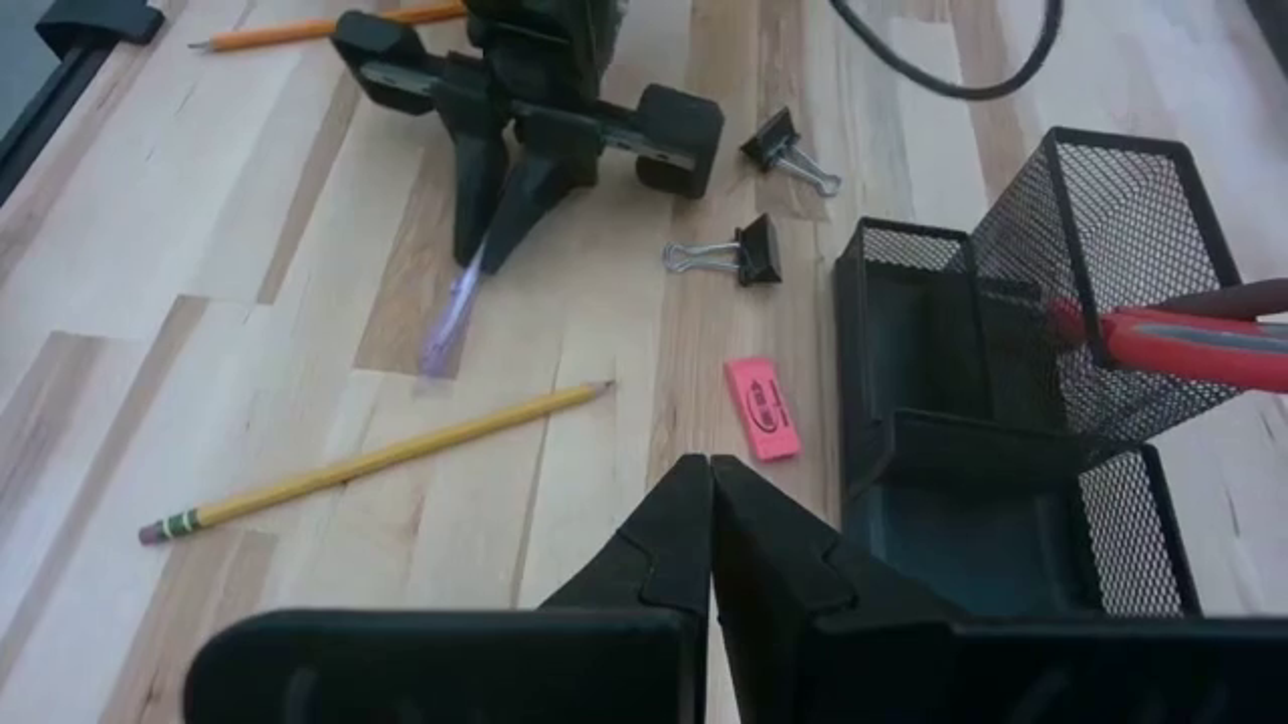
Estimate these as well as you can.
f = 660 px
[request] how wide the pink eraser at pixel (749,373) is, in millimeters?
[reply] Just about 22 millimeters.
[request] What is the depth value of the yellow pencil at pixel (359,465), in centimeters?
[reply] Close to 26.5 centimeters.
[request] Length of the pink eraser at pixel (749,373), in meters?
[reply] Probably 0.047 meters.
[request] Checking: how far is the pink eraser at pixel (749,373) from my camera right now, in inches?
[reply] That's 11.7 inches.
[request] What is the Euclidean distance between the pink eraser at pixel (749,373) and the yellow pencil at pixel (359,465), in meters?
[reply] Looks like 0.170 meters.
